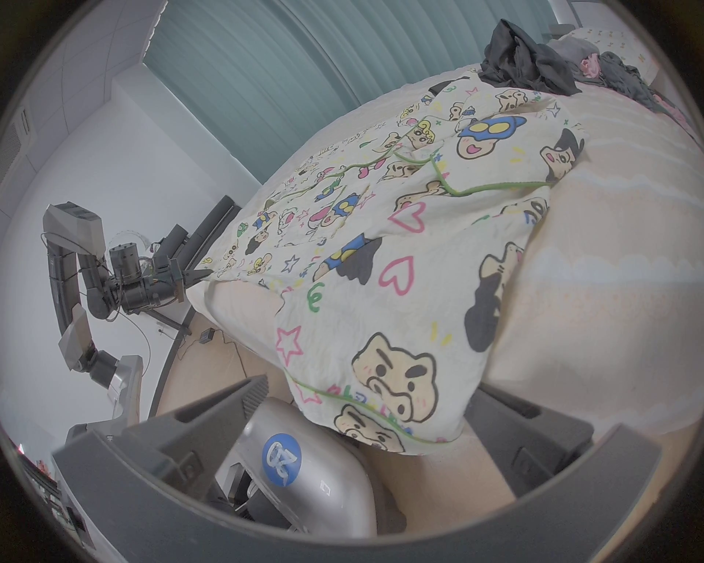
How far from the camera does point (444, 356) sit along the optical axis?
0.077 m

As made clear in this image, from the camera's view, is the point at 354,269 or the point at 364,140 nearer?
the point at 354,269

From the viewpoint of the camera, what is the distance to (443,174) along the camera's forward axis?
0.114m

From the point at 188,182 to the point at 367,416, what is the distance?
2.597m

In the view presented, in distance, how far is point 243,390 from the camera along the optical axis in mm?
68

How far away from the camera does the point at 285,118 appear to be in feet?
4.556

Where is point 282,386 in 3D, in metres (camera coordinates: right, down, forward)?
(-0.275, 0.415, 0.674)

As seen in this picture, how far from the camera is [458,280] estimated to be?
0.273ft

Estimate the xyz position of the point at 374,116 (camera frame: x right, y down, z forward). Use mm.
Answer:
(78, -562, 511)

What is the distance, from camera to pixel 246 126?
148.6 cm

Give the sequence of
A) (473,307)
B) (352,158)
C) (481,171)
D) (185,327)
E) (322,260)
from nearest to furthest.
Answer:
(473,307), (481,171), (322,260), (352,158), (185,327)

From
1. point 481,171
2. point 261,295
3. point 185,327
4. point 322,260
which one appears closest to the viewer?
point 481,171

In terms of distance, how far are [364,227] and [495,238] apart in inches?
3.67

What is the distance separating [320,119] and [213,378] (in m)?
2.169

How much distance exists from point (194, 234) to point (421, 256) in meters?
2.393

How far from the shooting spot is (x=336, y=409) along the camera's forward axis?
112 millimetres

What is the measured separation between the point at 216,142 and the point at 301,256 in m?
2.666

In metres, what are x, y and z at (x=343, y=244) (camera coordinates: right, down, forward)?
(-0.006, -0.031, 0.152)

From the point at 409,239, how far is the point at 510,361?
84 mm

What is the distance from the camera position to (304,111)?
51.38 inches

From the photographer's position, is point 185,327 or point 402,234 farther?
point 185,327

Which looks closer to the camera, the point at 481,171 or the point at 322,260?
the point at 481,171

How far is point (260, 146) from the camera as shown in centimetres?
171.7
